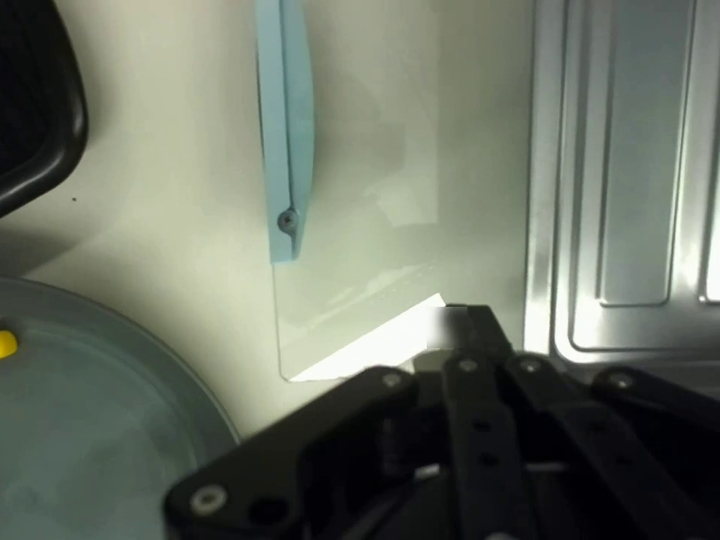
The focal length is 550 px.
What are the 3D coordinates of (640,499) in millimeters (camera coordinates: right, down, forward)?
(40, 32, 77)

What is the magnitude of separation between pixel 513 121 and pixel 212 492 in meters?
0.241

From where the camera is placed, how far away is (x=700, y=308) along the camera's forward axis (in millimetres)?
197

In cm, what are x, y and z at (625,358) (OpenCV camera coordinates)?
(9.7, 3.2, 20.0)

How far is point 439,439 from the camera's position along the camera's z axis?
0.124 meters

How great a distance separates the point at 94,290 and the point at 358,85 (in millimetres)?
166

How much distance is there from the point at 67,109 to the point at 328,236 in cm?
12.8

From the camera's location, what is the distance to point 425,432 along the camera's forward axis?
12.3 cm

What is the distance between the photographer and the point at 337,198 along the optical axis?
27.8cm

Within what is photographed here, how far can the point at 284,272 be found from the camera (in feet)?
0.931

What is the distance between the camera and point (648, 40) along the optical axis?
175 mm

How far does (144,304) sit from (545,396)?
0.735ft

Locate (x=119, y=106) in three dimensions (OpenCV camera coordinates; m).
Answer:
(-0.113, -0.077, 0.259)

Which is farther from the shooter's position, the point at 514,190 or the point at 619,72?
the point at 514,190

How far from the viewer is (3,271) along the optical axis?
27.1 cm

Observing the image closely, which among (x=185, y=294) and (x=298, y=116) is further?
(x=185, y=294)

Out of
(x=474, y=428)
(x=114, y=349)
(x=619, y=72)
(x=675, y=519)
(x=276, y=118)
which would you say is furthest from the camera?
(x=114, y=349)

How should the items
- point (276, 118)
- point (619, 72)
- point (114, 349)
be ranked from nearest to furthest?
point (619, 72)
point (276, 118)
point (114, 349)

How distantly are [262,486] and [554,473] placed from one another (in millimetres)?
50

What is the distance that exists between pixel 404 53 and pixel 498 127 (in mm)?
59

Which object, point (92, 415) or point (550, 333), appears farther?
point (92, 415)

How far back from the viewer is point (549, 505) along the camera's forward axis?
0.087 metres

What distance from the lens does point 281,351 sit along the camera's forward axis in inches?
11.56
